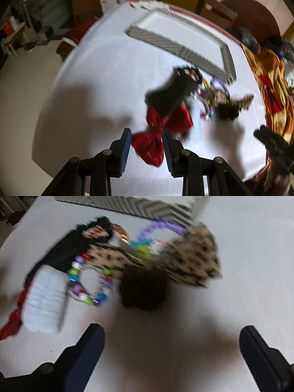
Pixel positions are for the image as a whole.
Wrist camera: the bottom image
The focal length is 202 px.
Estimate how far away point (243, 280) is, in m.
0.21
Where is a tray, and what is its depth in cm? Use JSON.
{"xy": [126, 202], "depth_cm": 26.1}
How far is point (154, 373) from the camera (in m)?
0.18
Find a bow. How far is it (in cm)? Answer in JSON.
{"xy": [11, 324], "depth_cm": 21.0}
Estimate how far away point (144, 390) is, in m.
0.17
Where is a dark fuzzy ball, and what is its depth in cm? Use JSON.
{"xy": [143, 291], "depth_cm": 19.0}
